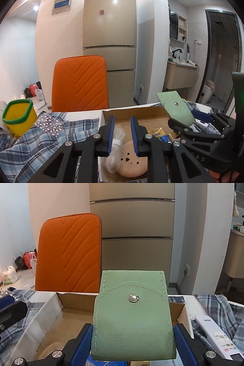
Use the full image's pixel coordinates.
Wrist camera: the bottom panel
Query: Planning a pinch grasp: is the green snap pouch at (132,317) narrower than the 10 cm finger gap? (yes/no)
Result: Yes
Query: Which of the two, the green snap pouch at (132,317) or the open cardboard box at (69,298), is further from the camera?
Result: Of the green snap pouch at (132,317) and the open cardboard box at (69,298), the one farther from the camera is the open cardboard box.
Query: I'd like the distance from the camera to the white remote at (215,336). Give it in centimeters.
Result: The camera is separated from the white remote at (215,336) by 19 cm.
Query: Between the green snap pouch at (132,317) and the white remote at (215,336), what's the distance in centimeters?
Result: Straight-line distance, the green snap pouch at (132,317) to the white remote at (215,336): 16 cm.
